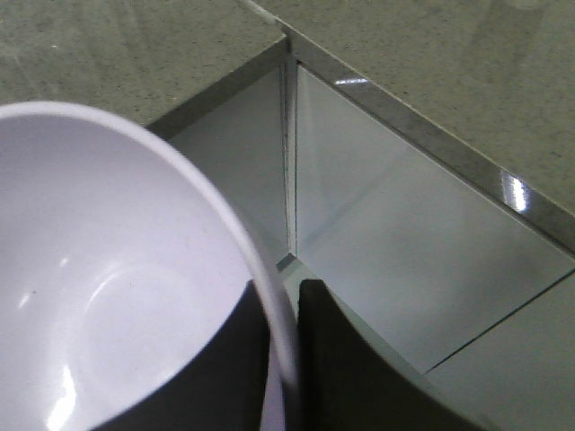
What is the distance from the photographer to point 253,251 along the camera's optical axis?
10.7 centimetres

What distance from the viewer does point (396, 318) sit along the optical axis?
0.88 metres

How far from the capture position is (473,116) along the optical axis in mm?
451

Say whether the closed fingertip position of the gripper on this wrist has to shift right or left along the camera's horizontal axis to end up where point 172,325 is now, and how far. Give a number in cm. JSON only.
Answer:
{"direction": "left", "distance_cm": 4.0}

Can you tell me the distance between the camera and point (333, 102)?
56.1 centimetres

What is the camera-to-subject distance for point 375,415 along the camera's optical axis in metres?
0.06

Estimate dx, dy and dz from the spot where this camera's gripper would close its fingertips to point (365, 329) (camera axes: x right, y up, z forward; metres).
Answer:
(0.194, -0.294, 1.001)

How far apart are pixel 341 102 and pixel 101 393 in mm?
453

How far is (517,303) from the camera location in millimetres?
561

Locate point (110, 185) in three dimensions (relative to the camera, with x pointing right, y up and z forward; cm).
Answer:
(-6.0, 0.5, 15.2)

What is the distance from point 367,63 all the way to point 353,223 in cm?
32.4

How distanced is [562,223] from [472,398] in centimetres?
56.9

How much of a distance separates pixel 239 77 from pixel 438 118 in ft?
0.75

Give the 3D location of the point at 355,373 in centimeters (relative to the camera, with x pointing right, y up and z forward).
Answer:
(1.1, -2.9, 7.4)

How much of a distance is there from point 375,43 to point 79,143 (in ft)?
1.45

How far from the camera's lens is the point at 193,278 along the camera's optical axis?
154 millimetres

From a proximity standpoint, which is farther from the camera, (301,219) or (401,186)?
(301,219)

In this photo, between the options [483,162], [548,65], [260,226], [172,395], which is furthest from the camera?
[260,226]

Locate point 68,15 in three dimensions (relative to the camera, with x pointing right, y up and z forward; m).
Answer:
(-0.283, 0.240, 0.581)

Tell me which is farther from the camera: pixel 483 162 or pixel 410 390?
pixel 483 162

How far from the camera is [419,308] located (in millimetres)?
781

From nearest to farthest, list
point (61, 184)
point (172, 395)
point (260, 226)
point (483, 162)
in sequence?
point (172, 395) → point (61, 184) → point (483, 162) → point (260, 226)

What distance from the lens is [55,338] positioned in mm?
163

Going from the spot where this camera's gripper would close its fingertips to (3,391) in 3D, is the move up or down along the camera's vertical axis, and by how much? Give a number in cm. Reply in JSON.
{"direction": "down", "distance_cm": 3.5}

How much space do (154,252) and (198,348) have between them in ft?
0.12

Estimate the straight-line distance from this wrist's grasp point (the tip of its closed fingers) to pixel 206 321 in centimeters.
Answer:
4.3

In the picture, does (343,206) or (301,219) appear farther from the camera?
(301,219)
